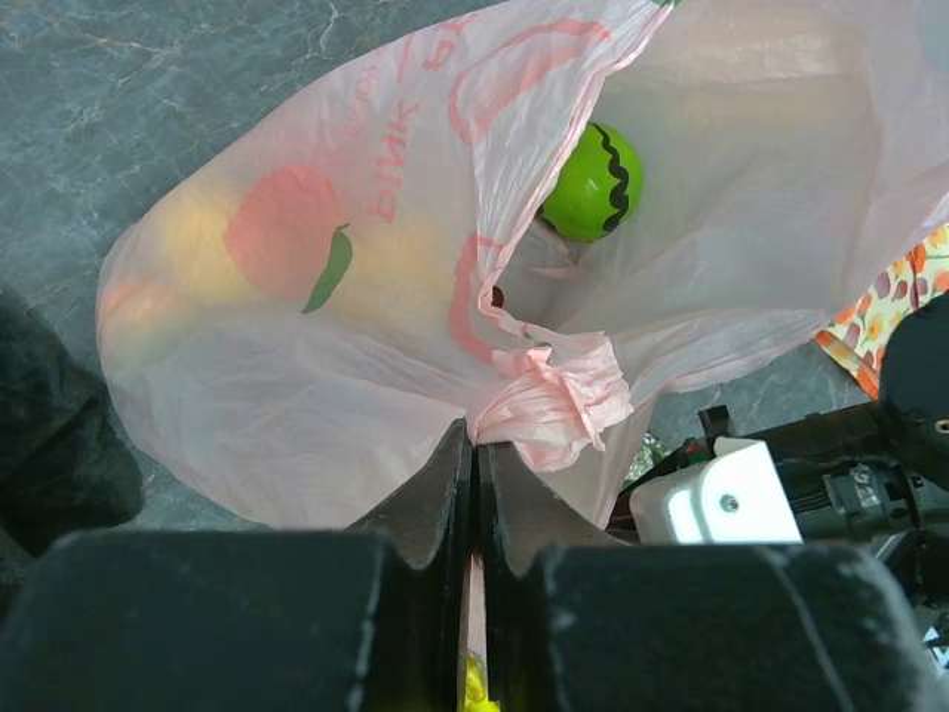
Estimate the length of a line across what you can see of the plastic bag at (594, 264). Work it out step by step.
Actual span ≈ 38.7 cm
Endpoints: (104, 264), (888, 264)
Apparent span = 888 - 104 = 784 px
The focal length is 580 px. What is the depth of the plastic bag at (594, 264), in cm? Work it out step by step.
Depth = focal length × actual span / apparent span = 580 × 38.7 / 784 = 28.6 cm
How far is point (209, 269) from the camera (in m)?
0.315
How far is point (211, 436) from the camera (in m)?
0.310
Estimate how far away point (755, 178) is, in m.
0.309
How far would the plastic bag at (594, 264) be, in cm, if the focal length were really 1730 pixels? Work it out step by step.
Depth = focal length × actual span / apparent span = 1730 × 38.7 / 784 = 85.4 cm
